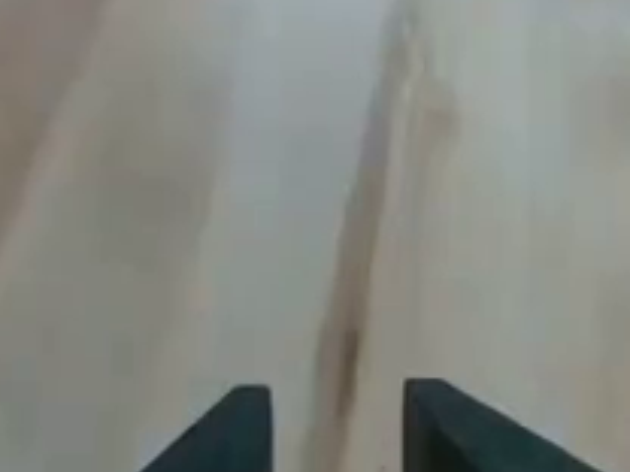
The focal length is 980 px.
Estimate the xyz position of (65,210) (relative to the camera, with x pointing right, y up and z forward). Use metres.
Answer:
(-0.060, 0.006, 0.230)

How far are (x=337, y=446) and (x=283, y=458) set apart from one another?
0.045 feet

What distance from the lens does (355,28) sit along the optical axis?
0.31m

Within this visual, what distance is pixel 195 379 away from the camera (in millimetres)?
216

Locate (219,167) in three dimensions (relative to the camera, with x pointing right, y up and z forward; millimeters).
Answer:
(-25, 18, 255)

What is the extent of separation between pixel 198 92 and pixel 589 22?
0.520ft

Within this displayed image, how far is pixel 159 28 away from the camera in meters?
0.28

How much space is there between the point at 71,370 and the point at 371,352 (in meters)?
0.07

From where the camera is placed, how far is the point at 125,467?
0.20m

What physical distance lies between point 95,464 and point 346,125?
5.00 inches

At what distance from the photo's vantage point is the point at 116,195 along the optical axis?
0.24 m

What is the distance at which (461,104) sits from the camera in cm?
30.4

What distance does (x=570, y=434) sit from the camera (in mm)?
244

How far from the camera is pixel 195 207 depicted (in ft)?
0.80

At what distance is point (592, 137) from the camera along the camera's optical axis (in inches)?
12.46

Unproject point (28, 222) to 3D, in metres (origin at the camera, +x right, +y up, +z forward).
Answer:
(-0.067, 0.003, 0.224)

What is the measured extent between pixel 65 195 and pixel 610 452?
0.482 ft
